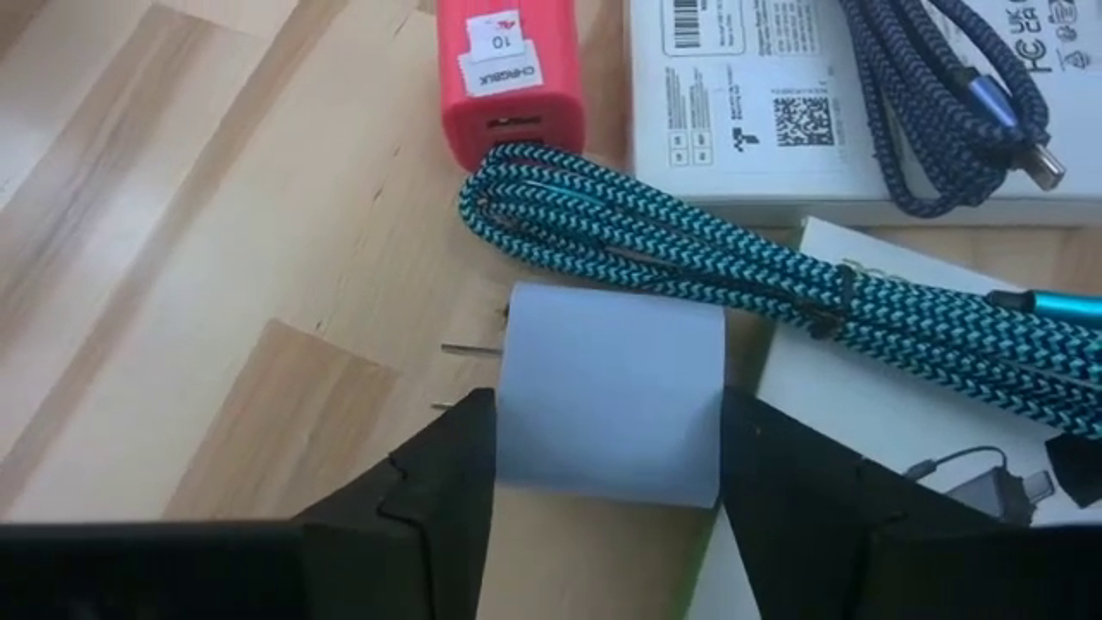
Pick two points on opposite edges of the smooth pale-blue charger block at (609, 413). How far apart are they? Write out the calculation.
Actual span ≈ 3.9 cm
Opposite edges: (601, 496), (623, 293)
Span in the image = √((623 − 601)² + (496 − 293)²) = 204 px
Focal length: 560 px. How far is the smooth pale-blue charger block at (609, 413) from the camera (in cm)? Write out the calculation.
Depth = focal length × actual span ÷ span in the image = 560 × 3.9 ÷ 204 = 10.7 cm
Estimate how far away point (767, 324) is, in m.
0.126
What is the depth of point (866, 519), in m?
0.060
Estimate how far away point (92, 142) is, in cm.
15.6
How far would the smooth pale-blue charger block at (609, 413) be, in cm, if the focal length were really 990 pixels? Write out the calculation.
Depth = focal length × actual span ÷ span in the image = 990 × 3.9 ÷ 204 = 18.9 cm
